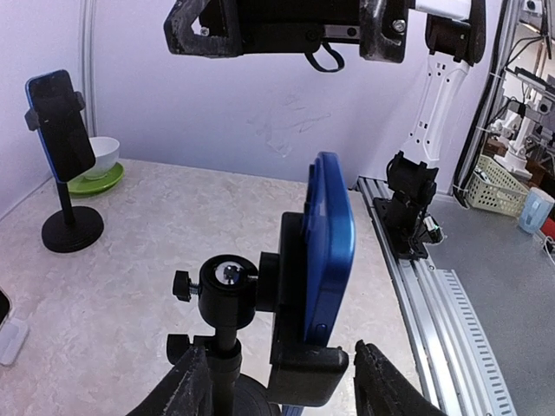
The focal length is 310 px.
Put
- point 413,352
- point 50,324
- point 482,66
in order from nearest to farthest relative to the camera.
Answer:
point 50,324
point 413,352
point 482,66

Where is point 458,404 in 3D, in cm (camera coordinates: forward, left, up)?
(26.5, -21.2, -23.0)

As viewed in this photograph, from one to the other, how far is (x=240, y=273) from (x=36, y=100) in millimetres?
351

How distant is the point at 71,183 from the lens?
1.752ft

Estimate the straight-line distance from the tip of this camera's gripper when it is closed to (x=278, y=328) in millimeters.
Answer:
13

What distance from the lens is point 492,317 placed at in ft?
1.273

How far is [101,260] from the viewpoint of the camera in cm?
39.2

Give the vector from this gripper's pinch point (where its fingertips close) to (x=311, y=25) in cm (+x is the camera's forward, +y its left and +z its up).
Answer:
(6.1, -1.8, 15.7)

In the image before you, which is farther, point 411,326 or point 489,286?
point 489,286

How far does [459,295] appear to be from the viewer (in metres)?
0.427

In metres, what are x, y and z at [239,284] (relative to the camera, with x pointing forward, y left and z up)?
(0.139, 0.018, -0.035)

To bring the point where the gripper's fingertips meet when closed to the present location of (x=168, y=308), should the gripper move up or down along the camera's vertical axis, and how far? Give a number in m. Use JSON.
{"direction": "down", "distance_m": 0.072}

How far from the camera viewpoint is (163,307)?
0.349 m

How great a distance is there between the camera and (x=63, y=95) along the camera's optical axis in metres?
0.315

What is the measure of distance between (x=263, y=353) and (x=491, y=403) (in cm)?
29.7

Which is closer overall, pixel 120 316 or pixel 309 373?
pixel 309 373

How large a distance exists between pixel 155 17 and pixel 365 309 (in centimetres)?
73.0

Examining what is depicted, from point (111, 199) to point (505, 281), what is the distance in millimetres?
776

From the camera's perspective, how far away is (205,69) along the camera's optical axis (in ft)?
2.114

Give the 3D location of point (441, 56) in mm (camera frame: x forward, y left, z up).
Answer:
(390, -254, 237)

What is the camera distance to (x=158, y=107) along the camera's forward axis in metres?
0.693

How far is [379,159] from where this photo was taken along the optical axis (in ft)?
2.435

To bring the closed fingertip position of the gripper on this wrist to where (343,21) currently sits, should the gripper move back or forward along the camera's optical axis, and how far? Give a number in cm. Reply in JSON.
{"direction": "forward", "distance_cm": 6.0}

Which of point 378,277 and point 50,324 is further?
point 378,277

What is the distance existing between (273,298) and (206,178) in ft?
1.807

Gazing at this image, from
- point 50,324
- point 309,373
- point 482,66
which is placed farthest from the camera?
point 482,66

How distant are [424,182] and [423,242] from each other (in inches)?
4.89
